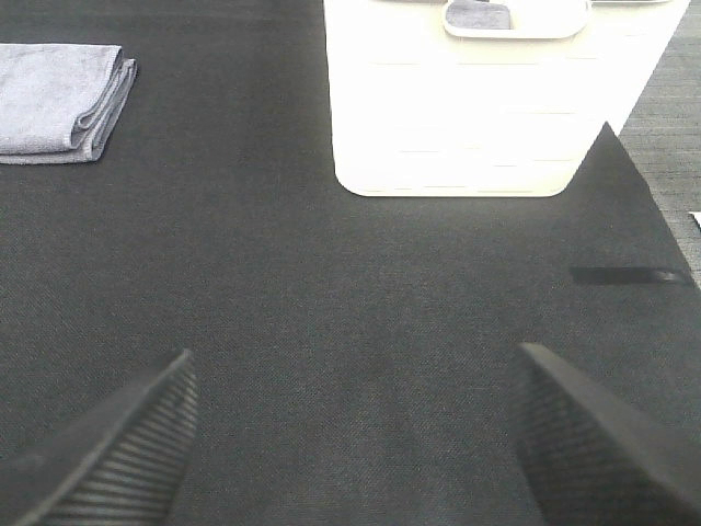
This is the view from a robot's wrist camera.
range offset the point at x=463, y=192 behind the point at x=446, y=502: 153 millimetres
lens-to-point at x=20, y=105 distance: 519 millimetres
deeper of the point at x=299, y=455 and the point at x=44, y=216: the point at x=44, y=216
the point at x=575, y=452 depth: 88 millimetres
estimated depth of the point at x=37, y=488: 68 millimetres
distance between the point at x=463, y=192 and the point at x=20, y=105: 420 millimetres
